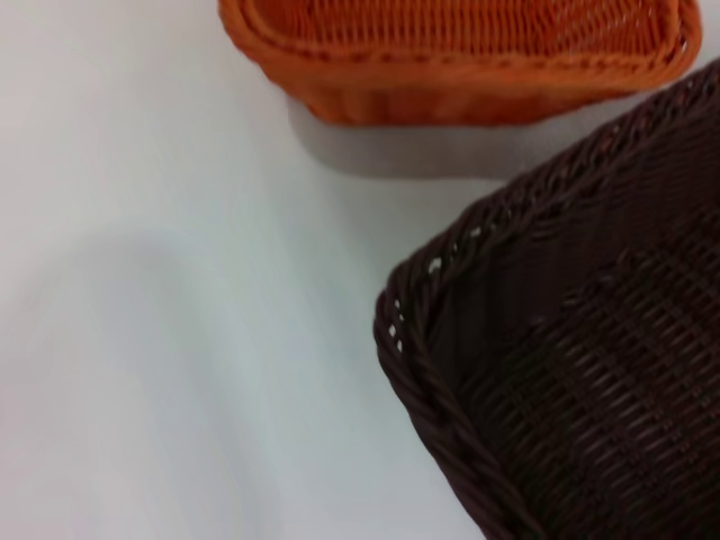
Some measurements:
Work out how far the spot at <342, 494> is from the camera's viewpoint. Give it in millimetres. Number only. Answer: 295
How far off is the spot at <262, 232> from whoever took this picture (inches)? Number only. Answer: 13.0
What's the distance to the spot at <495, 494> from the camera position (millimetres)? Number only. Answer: 212
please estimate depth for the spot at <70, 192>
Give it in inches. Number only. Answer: 12.8
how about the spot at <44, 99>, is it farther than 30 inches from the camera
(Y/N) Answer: N
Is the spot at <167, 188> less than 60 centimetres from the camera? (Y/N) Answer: Y
